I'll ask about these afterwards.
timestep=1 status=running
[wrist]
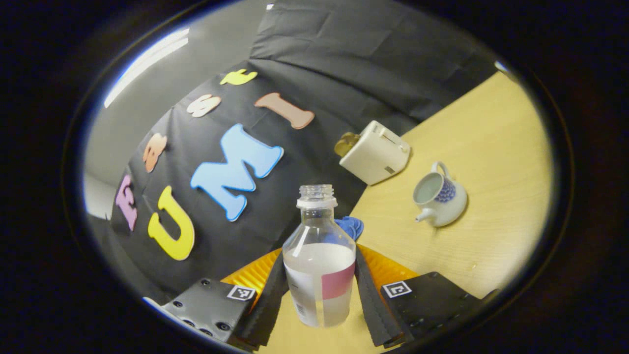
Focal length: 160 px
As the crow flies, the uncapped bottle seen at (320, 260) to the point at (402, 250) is 224 millimetres.
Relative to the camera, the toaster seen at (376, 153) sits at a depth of 405 millimetres.
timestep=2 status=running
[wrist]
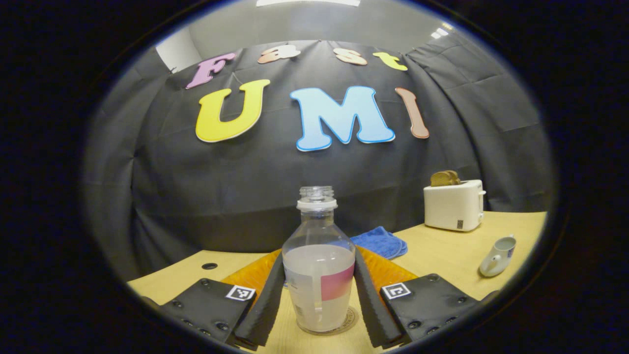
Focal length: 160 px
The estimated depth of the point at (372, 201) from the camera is 505 millimetres.
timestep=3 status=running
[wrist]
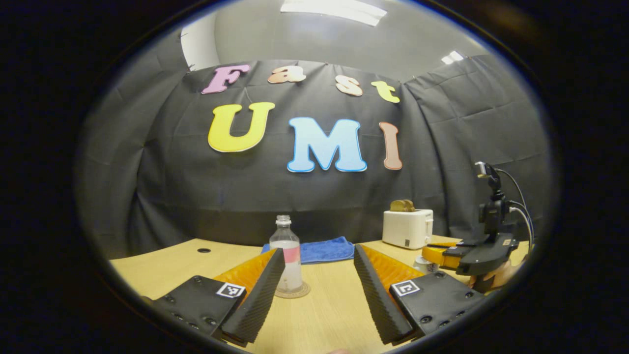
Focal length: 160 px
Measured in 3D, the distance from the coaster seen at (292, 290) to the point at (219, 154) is 682 millimetres.
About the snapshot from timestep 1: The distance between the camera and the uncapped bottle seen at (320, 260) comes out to 96 millimetres.
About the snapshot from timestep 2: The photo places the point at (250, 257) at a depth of 448 millimetres.
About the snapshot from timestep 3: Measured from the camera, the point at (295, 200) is 648 millimetres away.
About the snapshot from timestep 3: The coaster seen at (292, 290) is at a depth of 268 millimetres.
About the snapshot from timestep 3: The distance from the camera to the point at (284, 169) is 664 millimetres.
